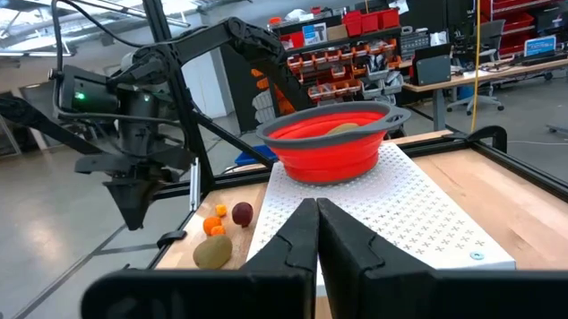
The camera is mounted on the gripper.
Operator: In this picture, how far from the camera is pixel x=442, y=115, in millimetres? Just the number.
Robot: 2705
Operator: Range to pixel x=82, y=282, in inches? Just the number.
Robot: 85.7
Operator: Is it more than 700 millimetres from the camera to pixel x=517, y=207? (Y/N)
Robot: N
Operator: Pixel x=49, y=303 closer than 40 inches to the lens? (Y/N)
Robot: N
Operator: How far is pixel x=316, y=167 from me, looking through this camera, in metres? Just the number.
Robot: 0.373
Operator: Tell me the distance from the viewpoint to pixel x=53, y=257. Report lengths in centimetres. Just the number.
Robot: 264.5
